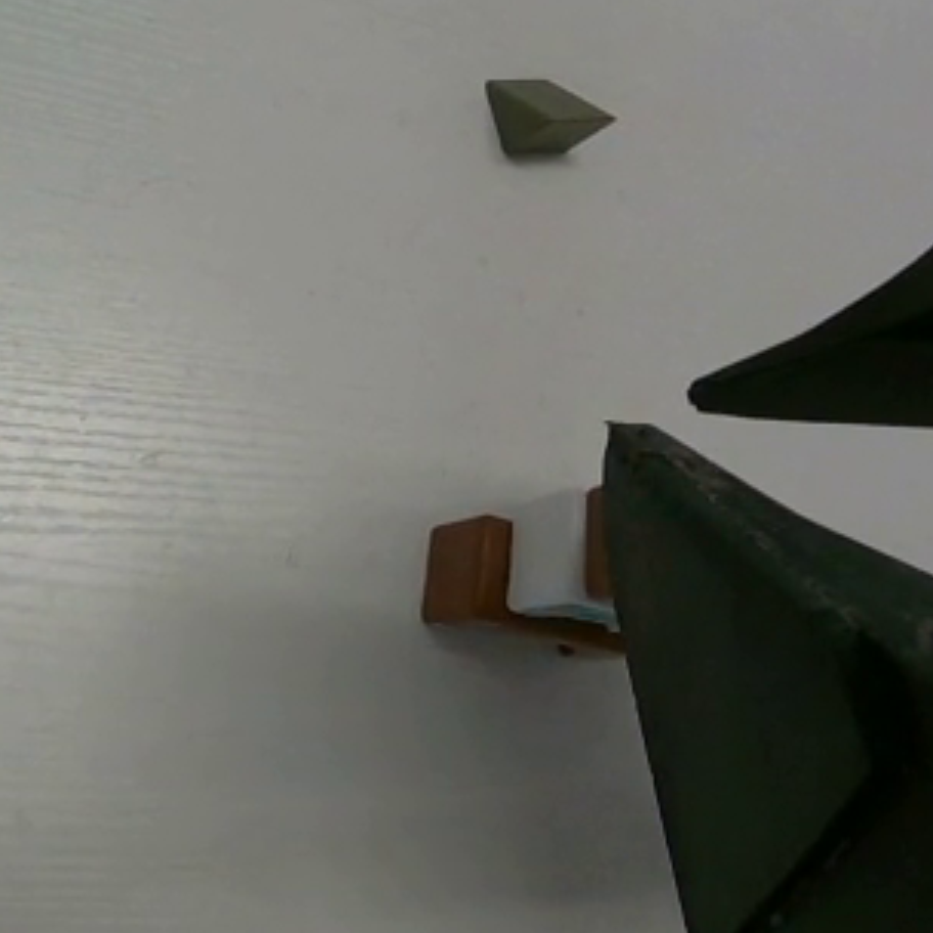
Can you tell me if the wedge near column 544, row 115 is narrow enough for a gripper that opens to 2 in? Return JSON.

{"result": true}

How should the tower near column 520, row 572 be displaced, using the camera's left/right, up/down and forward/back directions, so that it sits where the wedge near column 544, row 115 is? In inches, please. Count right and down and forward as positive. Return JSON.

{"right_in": 0.8, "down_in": -5.4, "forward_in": 2.9}

